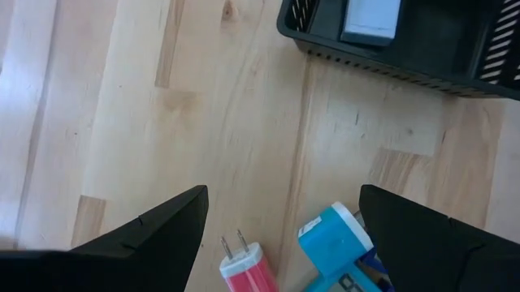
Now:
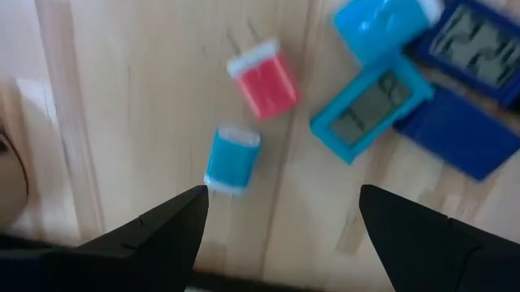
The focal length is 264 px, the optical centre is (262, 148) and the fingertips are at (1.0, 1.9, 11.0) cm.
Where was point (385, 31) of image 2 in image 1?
[336, 254]
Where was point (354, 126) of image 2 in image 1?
out of view
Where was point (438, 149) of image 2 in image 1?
out of view
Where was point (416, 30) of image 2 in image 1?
[358, 254]
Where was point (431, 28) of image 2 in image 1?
[368, 251]
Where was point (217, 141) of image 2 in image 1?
out of view
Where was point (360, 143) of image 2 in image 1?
out of view
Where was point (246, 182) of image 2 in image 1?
out of view
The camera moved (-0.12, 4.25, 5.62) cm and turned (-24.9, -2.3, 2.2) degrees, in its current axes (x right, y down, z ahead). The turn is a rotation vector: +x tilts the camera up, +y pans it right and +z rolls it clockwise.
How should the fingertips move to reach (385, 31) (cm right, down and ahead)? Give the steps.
Same point in image 1: (336, 254)
Lens distortion: small
With the camera's turn undone = (336, 254) rotated by (24.9, 2.3, -2.2) degrees = (344, 132)
Shift in y = 132 - 31 = 101 px
Pixels from centre = 132 - 148 = -16 px
Depth = (focal length * move down - pixels from centre * move ahead) / shift = (264 * 4.25 - (-16) * 5.62) / 101 = (1122 - (-89.92)) / 101 = 1211.92 / 101 = 12.0 cm
Right of the camera = (x - centre x) * depth / focal length = (385 - 262) * 12.0 / 264 = 5.6 cm
Down from the camera = (y - centre y) * depth / focal length = (31 - 148) * 12.0 / 264 = -5.3 cm
From the fingertips = (right, down, depth) - fingertips = (5.6, -5.3, 12.0) - (1.0, 1.9, 11.0) = (4.6, -7.2, 1.0) cm
Between the fingers? no
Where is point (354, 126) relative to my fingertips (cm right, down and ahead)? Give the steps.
Same point in image 1: out of view, so can't triangulate
Depth ≈ 15.6 cm
Right of the camera = (x - centre x) * depth / focal length = (354 - 262) * 15.6 / 264 = 5.4 cm
Down from the camera = (y - centre y) * depth / focal length = (126 - 148) * 15.6 / 264 = -1.3 cm
From the fingertips = (right, down, depth) - fingertips = (5.4, -1.3, 15.6) - (1.0, 1.9, 11.0) = (4.4, -3.2, 4.6) cm
Between the fingers? no
